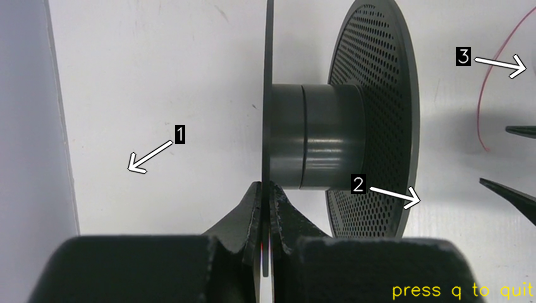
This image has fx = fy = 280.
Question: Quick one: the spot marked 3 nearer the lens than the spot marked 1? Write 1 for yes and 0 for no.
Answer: 1

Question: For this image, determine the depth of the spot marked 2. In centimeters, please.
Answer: 31.1 centimetres

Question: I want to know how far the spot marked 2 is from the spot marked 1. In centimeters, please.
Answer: 38.7 centimetres

